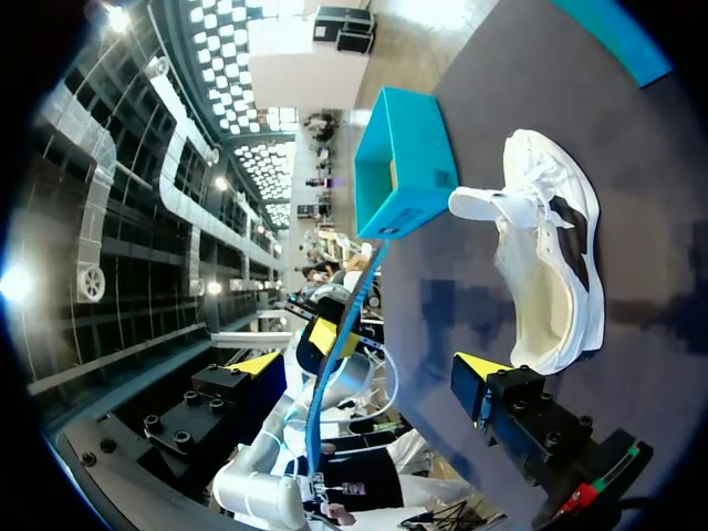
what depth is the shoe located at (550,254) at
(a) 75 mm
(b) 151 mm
b
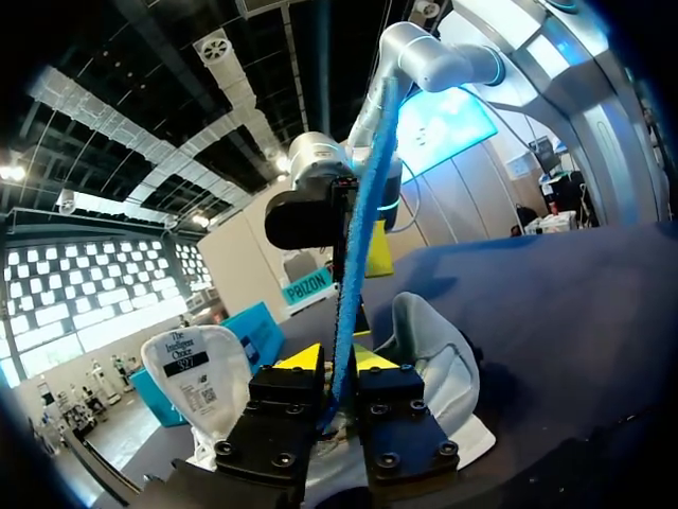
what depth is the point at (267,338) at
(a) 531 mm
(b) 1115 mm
a
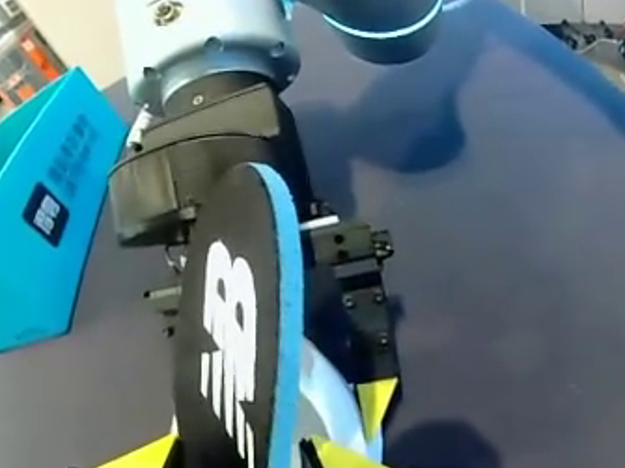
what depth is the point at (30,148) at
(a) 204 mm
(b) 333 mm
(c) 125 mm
b
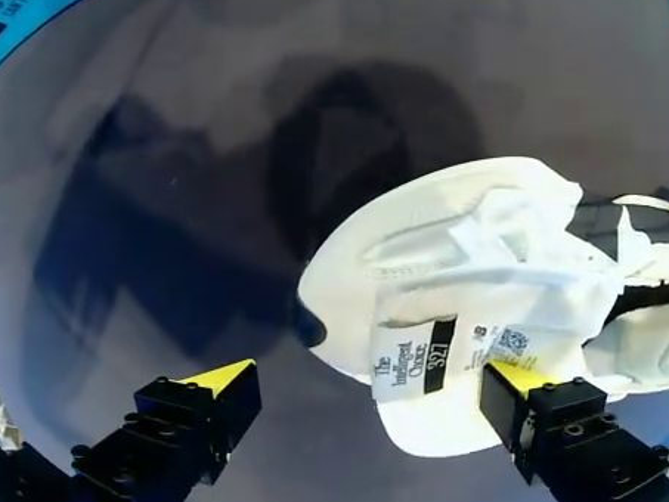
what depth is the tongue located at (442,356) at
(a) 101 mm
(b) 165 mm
a
